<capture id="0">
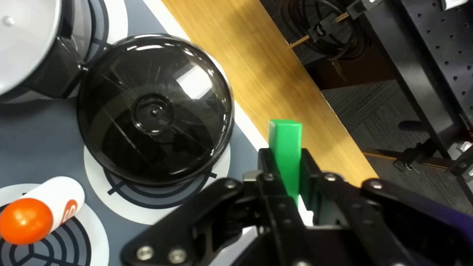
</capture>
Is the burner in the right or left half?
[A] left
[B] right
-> A
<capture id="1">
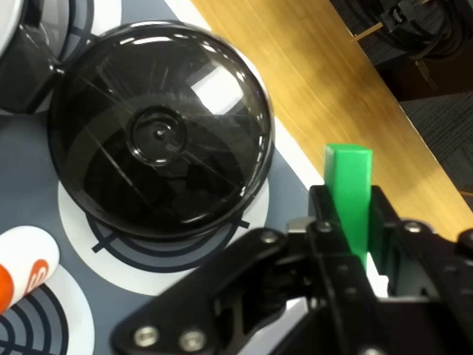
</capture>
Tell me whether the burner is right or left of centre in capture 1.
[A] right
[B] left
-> B
